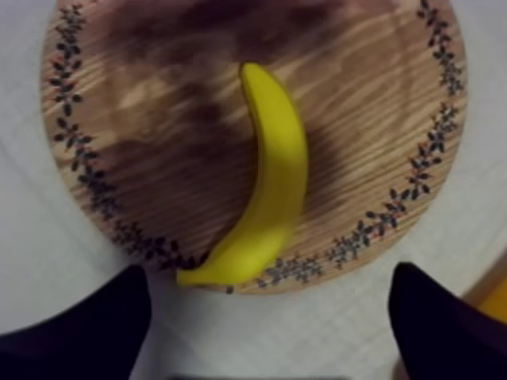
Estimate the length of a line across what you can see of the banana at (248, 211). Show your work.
Real size ≈ 12.4 cm
Edges: (226, 284), (286, 91)
Size in pixels = √((286 - 226)² + (284 - 91)²) = 202 px
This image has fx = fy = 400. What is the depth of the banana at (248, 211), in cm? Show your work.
Distance from the camera = focal length · real size / size in pixels = 400 · 12.4 / 202 = 24.6 cm
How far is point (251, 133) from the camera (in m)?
0.256
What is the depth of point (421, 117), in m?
0.266
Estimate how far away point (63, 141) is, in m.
0.228
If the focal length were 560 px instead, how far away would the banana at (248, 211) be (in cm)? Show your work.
Distance from the camera = focal length · real size / size in pixels = 560 · 12.4 / 202 = 34.4 cm
